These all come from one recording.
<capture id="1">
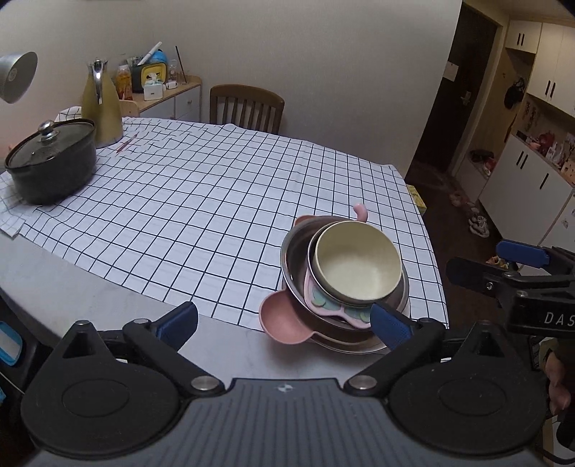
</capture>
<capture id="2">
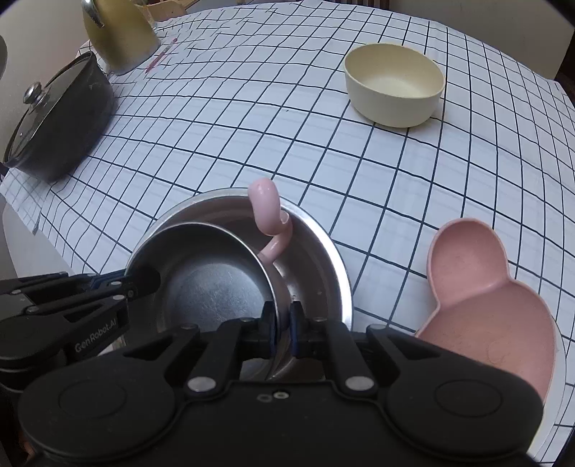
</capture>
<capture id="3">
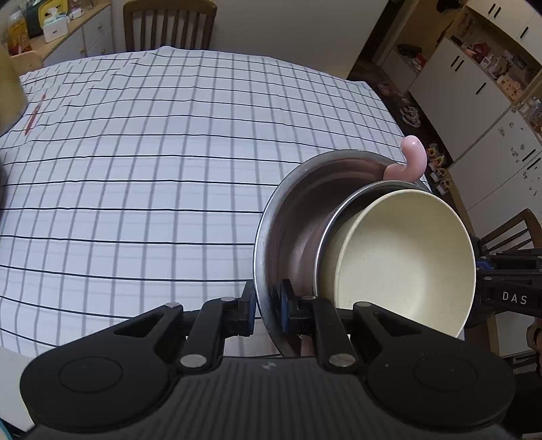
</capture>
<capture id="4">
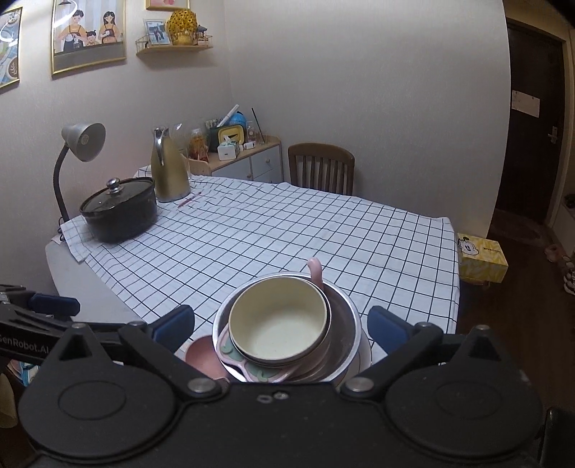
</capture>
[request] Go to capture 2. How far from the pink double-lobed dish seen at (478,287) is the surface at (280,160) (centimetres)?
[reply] approx. 22.0 centimetres
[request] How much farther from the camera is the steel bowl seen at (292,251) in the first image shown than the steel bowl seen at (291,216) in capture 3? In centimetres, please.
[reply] 18.4 centimetres
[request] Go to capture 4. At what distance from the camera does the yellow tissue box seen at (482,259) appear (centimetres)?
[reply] approx. 101.4 centimetres
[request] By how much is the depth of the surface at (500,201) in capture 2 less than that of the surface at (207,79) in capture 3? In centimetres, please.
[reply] 25.0 centimetres
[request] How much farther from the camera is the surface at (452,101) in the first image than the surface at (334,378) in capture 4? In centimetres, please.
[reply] 200.9 centimetres
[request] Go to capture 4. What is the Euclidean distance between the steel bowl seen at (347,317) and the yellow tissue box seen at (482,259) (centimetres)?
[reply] approx. 109.6 centimetres
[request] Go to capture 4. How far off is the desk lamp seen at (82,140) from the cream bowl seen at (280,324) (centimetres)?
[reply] approx. 84.2 centimetres
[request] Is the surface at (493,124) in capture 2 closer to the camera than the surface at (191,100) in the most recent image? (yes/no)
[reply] yes
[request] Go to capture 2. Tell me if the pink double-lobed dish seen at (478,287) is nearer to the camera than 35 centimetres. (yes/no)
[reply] yes
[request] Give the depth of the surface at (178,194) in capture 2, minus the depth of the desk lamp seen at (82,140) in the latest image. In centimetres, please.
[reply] -36.2 centimetres
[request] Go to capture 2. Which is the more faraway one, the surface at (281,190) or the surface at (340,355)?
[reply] the surface at (281,190)
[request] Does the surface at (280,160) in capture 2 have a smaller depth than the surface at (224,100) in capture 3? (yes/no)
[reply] yes
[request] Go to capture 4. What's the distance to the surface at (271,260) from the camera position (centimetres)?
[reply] approx. 58.2 centimetres
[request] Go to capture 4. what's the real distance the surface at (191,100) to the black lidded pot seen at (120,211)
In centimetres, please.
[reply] approx. 95.2 centimetres
